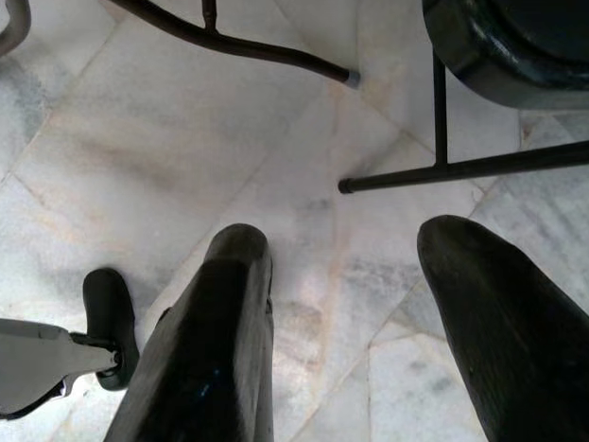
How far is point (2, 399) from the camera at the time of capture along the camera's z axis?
35.1 centimetres

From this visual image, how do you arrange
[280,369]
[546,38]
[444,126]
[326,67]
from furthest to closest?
[280,369] → [326,67] → [444,126] → [546,38]

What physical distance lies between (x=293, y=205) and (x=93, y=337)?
14.01 inches

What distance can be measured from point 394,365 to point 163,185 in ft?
1.584

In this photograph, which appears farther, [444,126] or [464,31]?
[444,126]

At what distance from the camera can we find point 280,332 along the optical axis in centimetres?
62.8

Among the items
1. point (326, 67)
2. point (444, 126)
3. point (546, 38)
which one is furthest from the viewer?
point (326, 67)

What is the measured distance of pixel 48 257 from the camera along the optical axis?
623mm

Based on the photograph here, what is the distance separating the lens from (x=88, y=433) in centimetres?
62.5

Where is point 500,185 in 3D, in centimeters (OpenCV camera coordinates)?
(34.5, -5.8, 62.7)

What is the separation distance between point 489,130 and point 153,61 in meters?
0.562

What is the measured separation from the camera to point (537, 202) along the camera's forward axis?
629mm

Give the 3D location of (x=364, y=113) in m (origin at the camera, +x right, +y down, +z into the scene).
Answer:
(0.116, -0.176, 0.619)

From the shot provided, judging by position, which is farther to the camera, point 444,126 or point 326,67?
point 326,67

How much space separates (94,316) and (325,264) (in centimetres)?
36.8

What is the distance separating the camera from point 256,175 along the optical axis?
620mm

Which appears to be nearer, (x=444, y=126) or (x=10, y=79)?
(x=444, y=126)

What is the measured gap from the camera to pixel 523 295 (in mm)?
65

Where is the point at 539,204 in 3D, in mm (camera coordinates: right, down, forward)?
(412, -27, 629)

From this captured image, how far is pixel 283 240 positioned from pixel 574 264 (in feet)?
1.607

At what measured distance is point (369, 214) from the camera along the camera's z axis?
62.2 cm

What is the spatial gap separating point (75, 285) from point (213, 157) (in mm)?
309

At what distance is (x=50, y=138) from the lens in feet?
2.029
